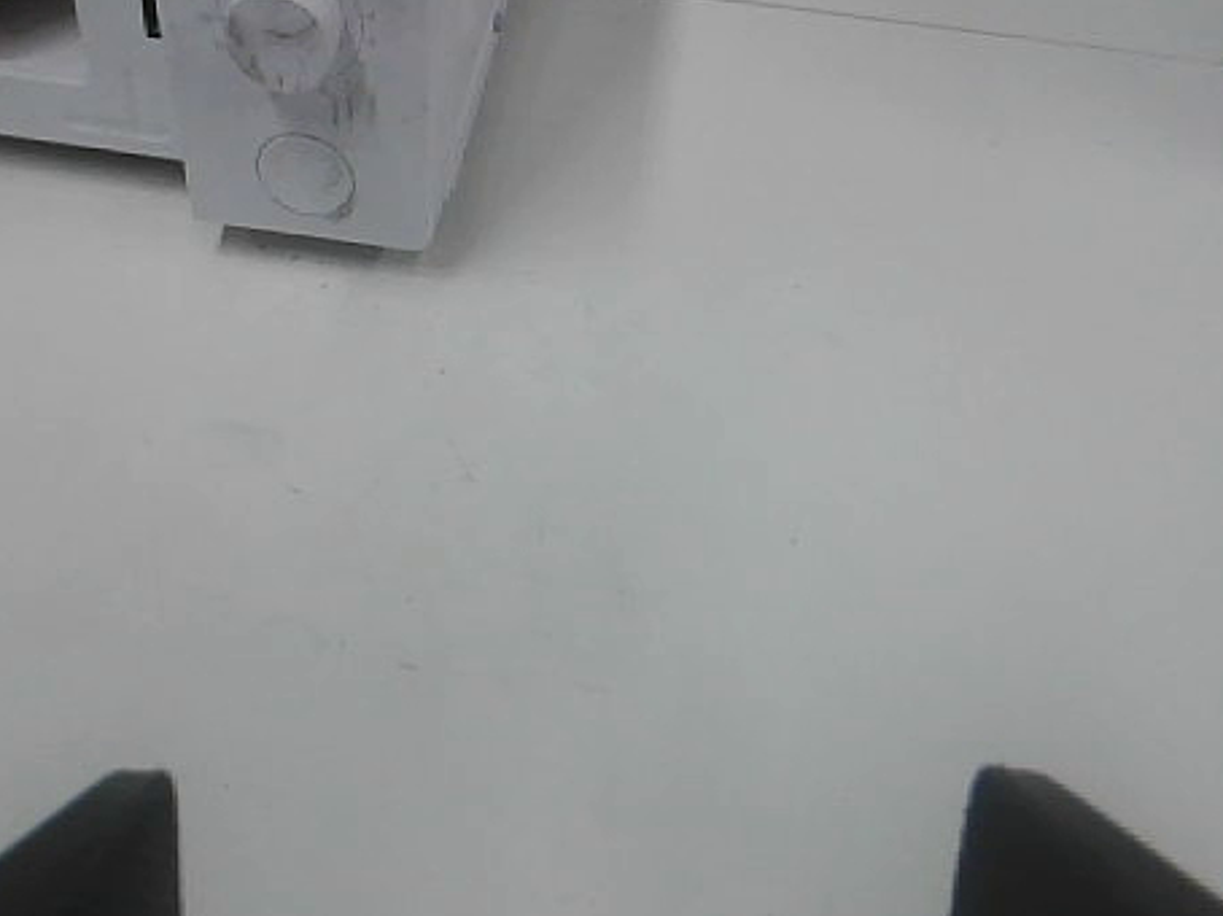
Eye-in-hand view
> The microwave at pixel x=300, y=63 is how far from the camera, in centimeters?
roughly 44 centimeters
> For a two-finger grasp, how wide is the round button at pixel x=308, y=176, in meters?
roughly 0.04 meters
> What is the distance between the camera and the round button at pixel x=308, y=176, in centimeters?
roughly 50 centimeters
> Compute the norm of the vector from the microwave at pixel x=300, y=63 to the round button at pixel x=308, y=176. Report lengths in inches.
roughly 2 inches
